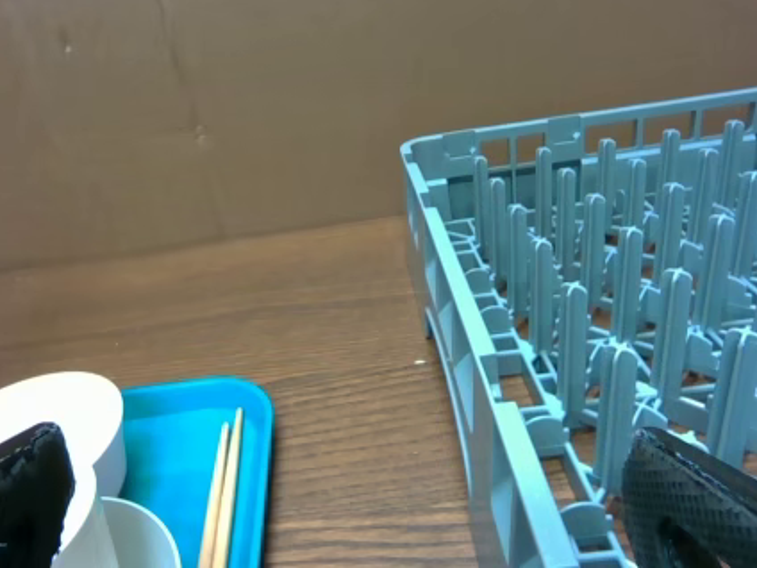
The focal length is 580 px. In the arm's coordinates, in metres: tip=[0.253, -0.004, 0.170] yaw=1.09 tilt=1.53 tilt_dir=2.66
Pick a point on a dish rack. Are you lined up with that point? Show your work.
Dish rack: at (665, 247)
Where the gripper would land if lowered vertically: below the picture
Gap right in the picture ≈ 0.190 m
Gap up in the picture ≈ 0.265 m
Picture right, in the arm's axes = (cos(yaw), sin(yaw)) = (cos(1.09), sin(1.09)) = (0.462, 0.887)
Picture up, in the arm's axes = (-sin(yaw), cos(yaw)) = (-0.887, 0.462)
Move = gap right · picture right + gap up · picture up = 0.190 · (0.462, 0.887) + 0.265 · (-0.887, 0.462) = (-0.147, 0.291) m
New position = tip + move = (0.253, -0.004) + (-0.147, 0.291) = (0.106, 0.287) m
Distance to move = √((-0.147)² + 0.291²) = 0.326 m
Lined up (within 0.02 m)? 0.326 ≥ 0.02, so no
